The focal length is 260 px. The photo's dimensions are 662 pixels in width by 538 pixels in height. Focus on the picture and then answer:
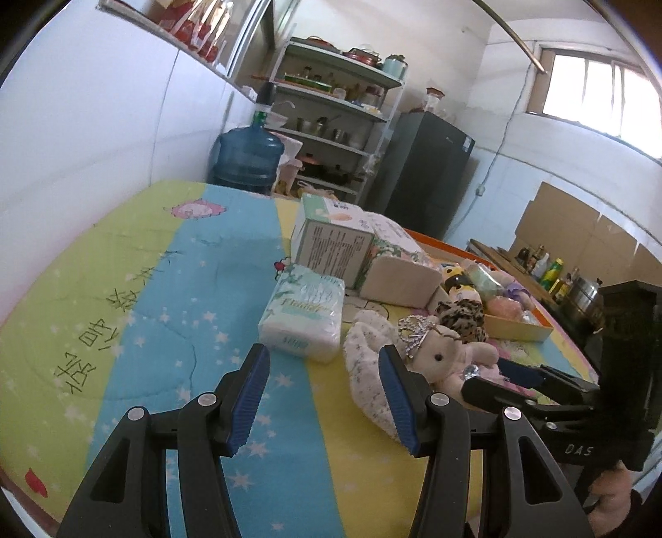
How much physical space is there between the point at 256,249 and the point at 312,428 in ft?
0.658

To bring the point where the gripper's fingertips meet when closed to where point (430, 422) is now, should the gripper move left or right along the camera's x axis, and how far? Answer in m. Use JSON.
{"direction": "right", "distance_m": 0.034}

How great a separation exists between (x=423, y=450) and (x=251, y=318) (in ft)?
0.510

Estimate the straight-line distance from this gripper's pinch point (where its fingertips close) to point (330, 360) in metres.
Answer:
0.053

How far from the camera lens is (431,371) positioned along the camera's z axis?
6.05 inches

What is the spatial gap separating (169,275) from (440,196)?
2.283 m

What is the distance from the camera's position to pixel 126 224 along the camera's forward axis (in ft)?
0.758

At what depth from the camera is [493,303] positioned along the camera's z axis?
304 millimetres

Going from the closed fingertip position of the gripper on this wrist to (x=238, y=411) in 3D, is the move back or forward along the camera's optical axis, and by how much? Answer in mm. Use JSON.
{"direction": "back", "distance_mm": 58}

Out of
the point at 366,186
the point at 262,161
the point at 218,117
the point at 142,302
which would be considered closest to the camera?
the point at 142,302

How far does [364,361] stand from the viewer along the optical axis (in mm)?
143

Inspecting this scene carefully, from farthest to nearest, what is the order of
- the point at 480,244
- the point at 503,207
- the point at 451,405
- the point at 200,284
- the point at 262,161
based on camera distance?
the point at 503,207, the point at 480,244, the point at 262,161, the point at 200,284, the point at 451,405

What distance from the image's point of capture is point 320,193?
1.540m

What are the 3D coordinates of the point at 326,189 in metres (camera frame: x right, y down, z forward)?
(-0.001, -0.811, 2.115)

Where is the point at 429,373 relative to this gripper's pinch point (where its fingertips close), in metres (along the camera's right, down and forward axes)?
(0.069, 0.026, 0.023)

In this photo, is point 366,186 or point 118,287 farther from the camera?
point 366,186

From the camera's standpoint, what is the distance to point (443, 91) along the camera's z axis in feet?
6.169

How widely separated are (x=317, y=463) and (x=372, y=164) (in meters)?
2.115

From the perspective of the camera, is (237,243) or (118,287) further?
(237,243)

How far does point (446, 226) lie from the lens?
7.291ft

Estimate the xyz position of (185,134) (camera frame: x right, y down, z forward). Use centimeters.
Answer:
(-34.4, -36.4, 48.0)

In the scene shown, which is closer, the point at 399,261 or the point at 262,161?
the point at 399,261

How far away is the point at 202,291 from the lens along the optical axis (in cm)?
19.2

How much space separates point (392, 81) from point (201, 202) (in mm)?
2116

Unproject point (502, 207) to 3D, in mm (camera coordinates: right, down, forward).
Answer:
(1418, -604, 1640)

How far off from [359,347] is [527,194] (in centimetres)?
206.7

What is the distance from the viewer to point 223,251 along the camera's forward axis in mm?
250
